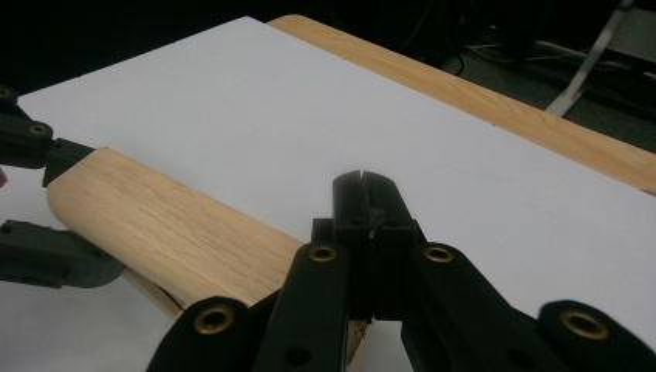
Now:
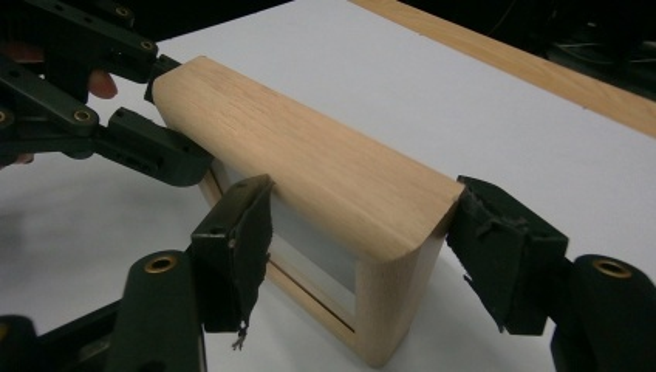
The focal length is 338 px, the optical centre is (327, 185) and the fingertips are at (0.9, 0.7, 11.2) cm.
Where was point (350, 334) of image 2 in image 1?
out of view
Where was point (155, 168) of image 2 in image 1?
[60, 280]
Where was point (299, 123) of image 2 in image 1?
[218, 227]
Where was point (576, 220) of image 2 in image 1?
[480, 243]
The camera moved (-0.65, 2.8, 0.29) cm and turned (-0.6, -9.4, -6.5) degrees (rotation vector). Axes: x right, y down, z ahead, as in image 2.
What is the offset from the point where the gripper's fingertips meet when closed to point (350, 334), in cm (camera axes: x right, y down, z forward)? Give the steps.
Match in image 1: out of view, so can't triangulate
Estimated depth ≈ 16.1 cm
Right of the camera = (x − centre x) × depth / focal length = (350 − 327) × 16.1 / 338 = 1.1 cm
Down from the camera = (y − centre y) × depth / focal length = (334 − 185) × 16.1 / 338 = 7.1 cm
Offset = (right, down, depth) − fingertips = (1.1, 7.1, 16.1) − (0.9, 0.7, 11.2) = (0.2, 6.4, 4.9) cm
Would closing now pinch that exact spot? no
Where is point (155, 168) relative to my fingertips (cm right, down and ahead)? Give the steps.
Match in image 1: (60, 280)
Lens distortion: small
With the camera's turn undone = (60, 280) rotated by (0.6, 9.4, 6.5) degrees = (133, 242)
Disparity in y = 242 − 168 = 74 px
Pixels from centre = 242 − 185 = 57 px
Depth = (focal length × move down − pixels from centre × move ahead) / disparity = (338 × 2.8 − 57 × 0.29) / 74 = (946.4 − 16.53) / 74 = 929.87 / 74 = 12.6 cm
Right of the camera = (x − centre x) × depth / focal length = (155 − 327) × 12.6 / 338 = -6.4 cm
Down from the camera = (y − centre y) × depth / focal length = (168 − 185) × 12.6 / 338 = -0.6 cm
Offset = (right, down, depth) − fingertips = (-6.4, -0.6, 12.6) − (0.9, 0.7, 11.2) = (-7.3, -1.3, 1.4) cm
Would closing now pinch that exact spot? no
